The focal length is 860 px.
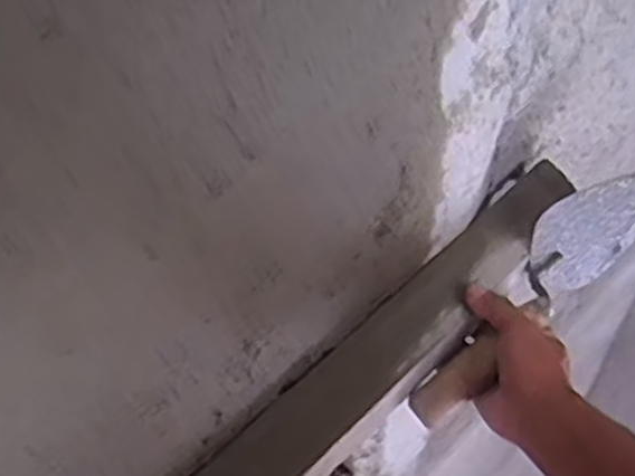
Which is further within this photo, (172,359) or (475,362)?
(475,362)

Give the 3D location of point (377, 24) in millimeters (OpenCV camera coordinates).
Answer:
(29, -103, 416)

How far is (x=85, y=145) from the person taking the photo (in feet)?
1.05

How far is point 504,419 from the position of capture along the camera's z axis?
0.60 meters

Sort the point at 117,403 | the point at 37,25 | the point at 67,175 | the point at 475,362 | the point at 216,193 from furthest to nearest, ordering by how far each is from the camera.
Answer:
the point at 475,362 → the point at 117,403 → the point at 216,193 → the point at 67,175 → the point at 37,25

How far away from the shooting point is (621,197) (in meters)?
0.69

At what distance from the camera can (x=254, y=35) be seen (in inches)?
13.91

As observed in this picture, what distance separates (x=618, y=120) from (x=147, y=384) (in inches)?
25.53

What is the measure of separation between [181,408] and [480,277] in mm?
273

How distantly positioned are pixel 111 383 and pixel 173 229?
0.09 meters

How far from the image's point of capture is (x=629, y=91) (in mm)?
889

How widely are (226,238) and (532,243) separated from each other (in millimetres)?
328

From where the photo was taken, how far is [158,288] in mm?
416

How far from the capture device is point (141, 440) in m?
0.51

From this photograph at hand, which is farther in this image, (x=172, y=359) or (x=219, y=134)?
(x=172, y=359)

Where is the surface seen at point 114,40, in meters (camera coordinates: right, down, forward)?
(-0.070, -0.068, 0.298)

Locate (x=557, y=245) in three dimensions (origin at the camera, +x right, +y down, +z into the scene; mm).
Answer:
(194, 6, 695)

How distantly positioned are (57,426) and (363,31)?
0.795ft

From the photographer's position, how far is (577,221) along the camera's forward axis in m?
0.69

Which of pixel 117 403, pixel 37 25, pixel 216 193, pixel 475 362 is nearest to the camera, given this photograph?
pixel 37 25

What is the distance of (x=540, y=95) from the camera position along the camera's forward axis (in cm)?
68.9

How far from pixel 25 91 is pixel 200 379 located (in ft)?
0.87

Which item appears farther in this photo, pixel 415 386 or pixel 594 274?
pixel 594 274
